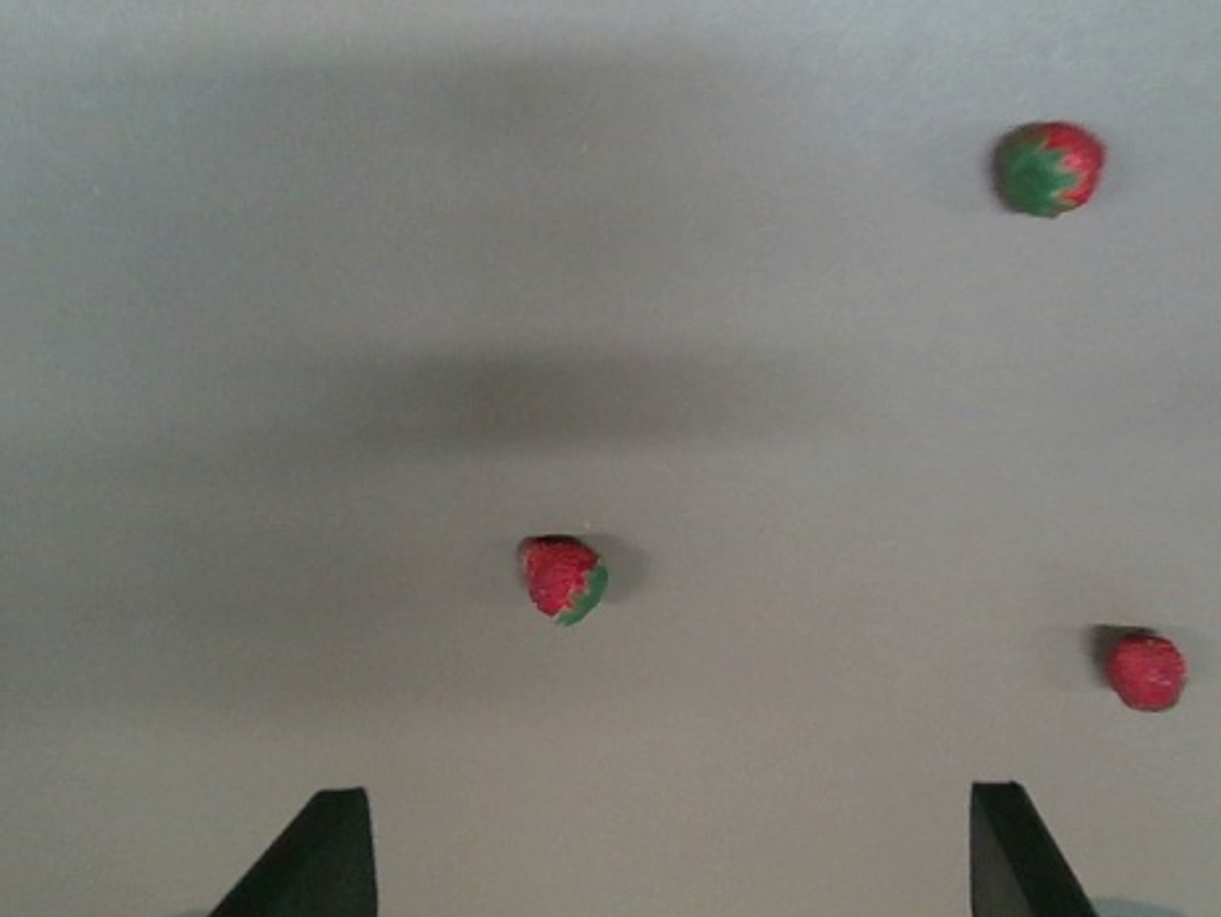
1. How wide should I open the fingers to get around the strawberry at (1044, 166) in cm?
3.5 centimeters
